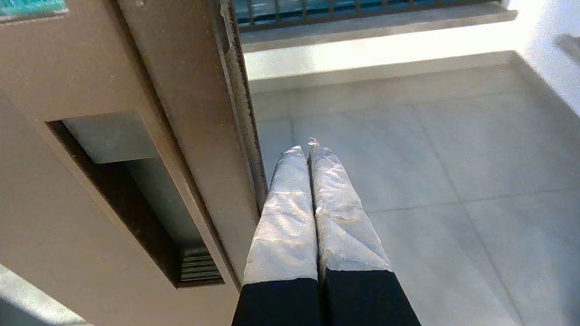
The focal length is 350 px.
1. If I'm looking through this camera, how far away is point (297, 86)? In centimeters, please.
Maybe 173 cm.
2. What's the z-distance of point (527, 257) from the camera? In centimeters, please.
Point (527, 257) sits about 114 cm away.
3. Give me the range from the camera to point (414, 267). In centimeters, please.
Estimated at 114 cm.
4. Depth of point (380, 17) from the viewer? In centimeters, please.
The depth is 159 cm.
